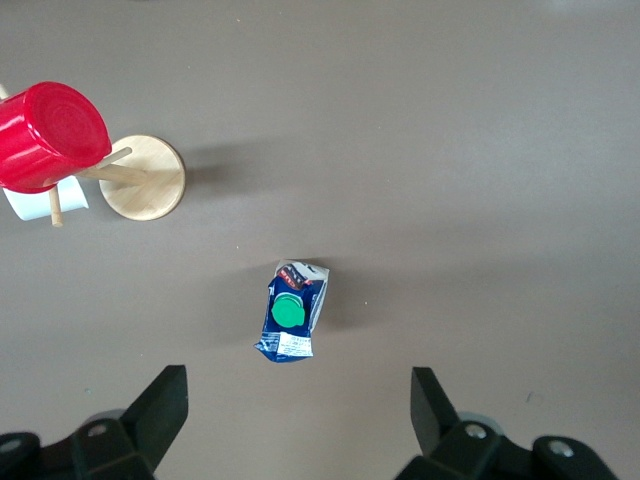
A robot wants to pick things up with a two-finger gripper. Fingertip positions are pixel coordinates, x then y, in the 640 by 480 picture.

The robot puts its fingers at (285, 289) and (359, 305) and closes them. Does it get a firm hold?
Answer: No

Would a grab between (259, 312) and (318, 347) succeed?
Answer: Yes

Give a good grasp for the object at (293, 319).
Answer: [[258, 307], [323, 324]]

